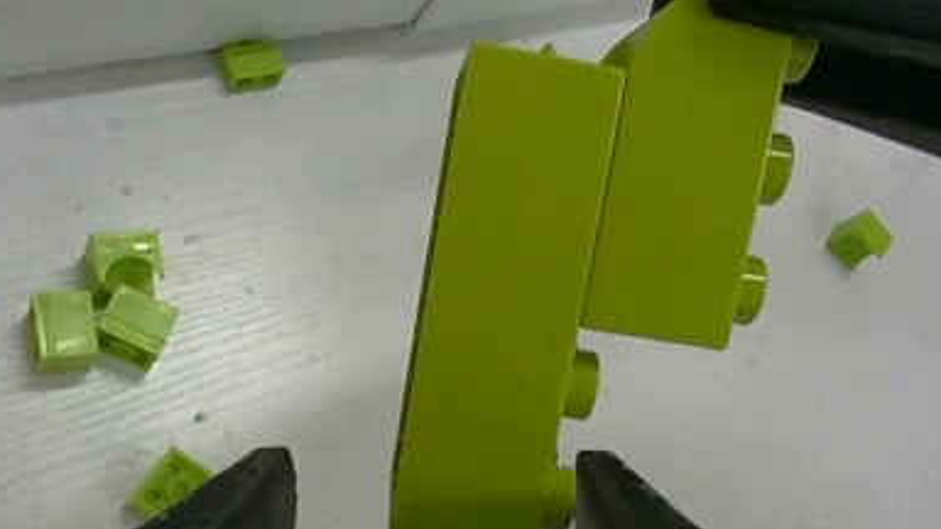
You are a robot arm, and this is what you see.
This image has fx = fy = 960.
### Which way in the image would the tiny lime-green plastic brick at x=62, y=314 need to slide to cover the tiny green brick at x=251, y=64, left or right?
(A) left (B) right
B

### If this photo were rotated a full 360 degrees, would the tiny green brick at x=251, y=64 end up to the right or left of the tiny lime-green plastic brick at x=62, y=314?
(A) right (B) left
A

